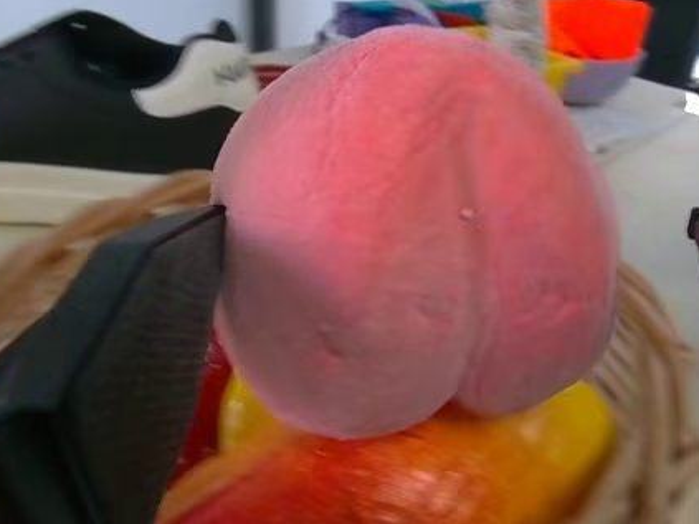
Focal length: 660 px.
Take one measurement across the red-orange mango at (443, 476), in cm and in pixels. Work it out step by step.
Real span: about 8.0 cm
Edges: (185, 476), (597, 476)
Apparent span = 597 - 185 = 412 px
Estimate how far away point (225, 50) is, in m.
0.357
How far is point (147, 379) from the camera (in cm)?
7.0
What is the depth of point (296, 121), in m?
0.097
